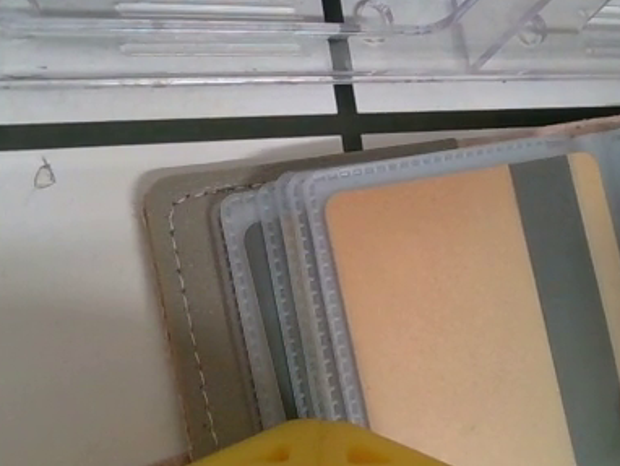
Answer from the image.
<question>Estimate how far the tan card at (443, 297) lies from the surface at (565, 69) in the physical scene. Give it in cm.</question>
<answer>Around 6.8 centimetres.</answer>
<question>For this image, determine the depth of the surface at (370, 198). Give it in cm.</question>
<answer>Around 9.9 centimetres.</answer>
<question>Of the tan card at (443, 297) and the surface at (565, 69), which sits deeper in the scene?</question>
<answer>The surface at (565, 69).</answer>
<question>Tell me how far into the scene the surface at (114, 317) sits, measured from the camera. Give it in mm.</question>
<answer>Around 95 millimetres.</answer>
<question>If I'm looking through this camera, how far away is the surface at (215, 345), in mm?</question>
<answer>Around 99 millimetres.</answer>
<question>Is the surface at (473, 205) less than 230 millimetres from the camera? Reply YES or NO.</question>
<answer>YES.</answer>
